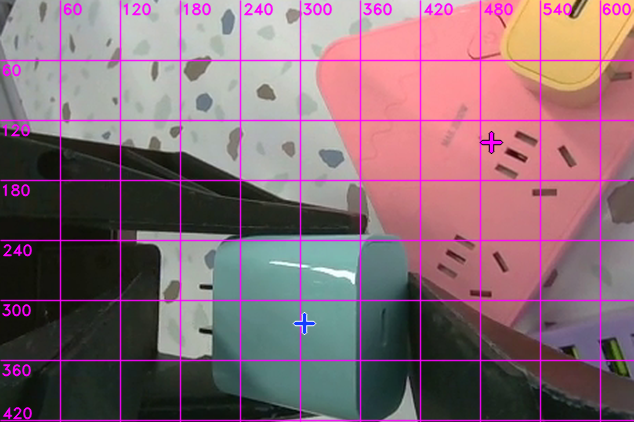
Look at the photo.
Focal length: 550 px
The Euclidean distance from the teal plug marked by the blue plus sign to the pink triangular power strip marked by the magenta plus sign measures 105 mm.
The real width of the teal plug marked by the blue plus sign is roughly 49 mm.
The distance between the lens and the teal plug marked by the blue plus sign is 123 mm.
